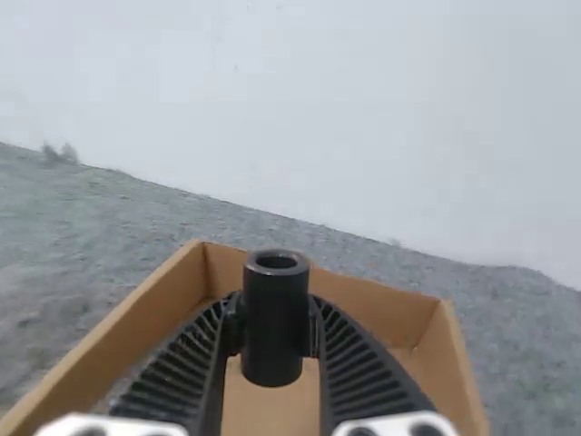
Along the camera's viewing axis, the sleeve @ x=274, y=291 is 111 millimetres out.
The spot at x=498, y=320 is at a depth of 337 millimetres.
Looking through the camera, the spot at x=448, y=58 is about 322 millimetres away.
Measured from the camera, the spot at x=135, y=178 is 459 millimetres away.
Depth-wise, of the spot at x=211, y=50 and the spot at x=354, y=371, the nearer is the spot at x=354, y=371.
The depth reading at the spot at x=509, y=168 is 352 millimetres.
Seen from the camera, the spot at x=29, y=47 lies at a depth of 425 millimetres.
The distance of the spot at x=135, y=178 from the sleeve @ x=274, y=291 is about 390 millimetres.
